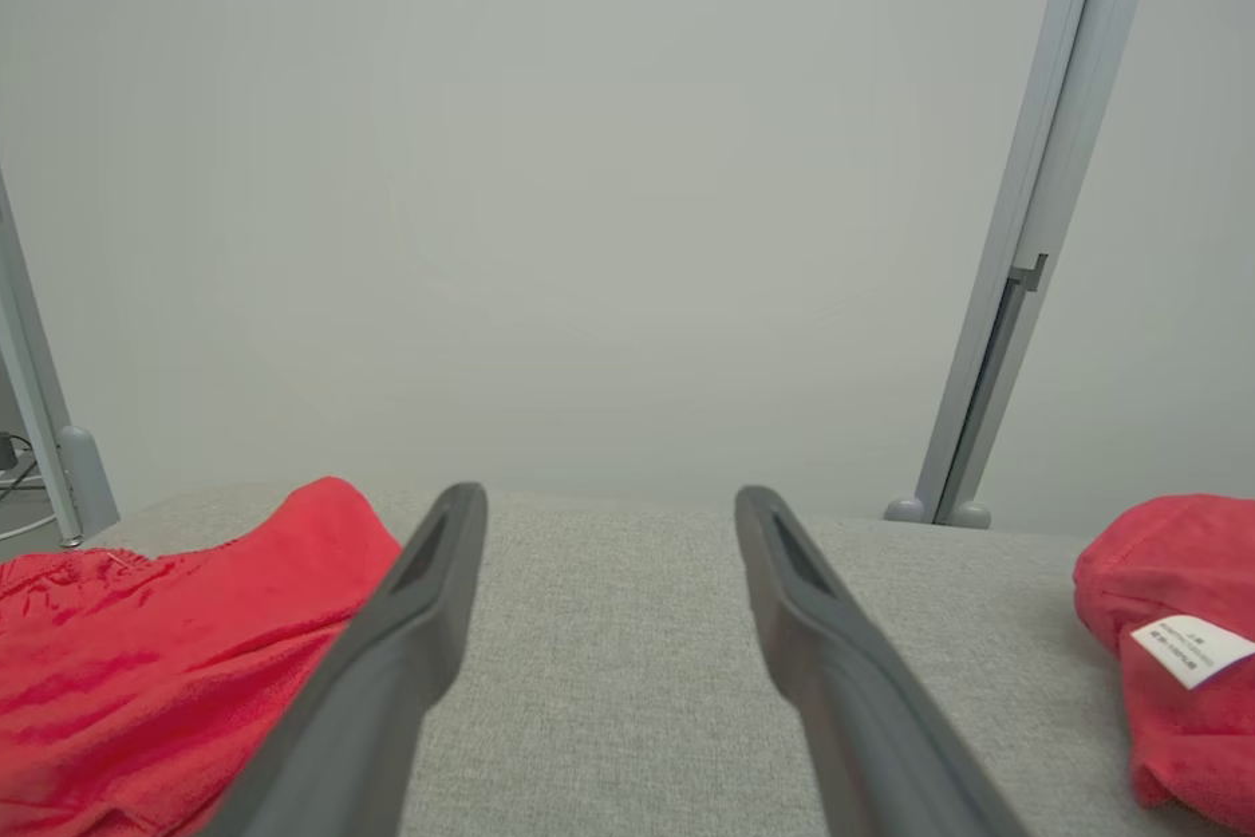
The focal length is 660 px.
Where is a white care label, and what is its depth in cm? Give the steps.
Pixel: (1194, 648)
Endpoints: (1183, 614), (1215, 673)
Span in pixels = sqrt((1215 - 1183)^2 + (673 - 614)^2) = 67 px
Physical span ≈ 2.3 cm
Depth = focal length * physical span / span in pixels = 660 * 2.3 / 67 = 22.7 cm
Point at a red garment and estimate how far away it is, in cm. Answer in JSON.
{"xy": [115, 664], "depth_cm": 21.2}
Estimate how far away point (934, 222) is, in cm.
59.0
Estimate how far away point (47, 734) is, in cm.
18.9
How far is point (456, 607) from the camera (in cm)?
8.7
